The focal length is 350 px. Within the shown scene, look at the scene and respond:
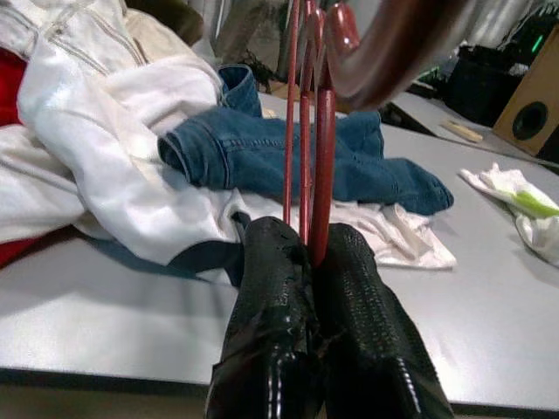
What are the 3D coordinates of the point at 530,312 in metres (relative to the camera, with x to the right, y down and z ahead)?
(0.258, 0.106, 0.354)

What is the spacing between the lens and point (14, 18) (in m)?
0.315

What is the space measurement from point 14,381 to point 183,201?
0.458 feet

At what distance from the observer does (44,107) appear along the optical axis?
0.227 meters

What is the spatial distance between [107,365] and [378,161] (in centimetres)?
34.2

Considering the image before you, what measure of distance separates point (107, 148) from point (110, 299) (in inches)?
3.98

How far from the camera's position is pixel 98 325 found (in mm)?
220

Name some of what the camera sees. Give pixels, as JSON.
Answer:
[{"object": "hanger", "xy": [319, 131]}]

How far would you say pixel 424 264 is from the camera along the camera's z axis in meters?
0.368

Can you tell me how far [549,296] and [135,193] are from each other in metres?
0.439

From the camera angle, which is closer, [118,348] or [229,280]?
[118,348]

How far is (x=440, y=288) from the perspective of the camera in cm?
34.7

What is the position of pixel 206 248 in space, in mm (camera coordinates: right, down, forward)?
(-48, 29, 247)

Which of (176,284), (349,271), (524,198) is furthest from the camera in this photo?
(524,198)

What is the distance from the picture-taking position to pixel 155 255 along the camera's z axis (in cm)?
24.2

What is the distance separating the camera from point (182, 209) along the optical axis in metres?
0.255

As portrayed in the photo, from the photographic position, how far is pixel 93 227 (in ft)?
0.849

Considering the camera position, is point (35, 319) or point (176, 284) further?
point (176, 284)
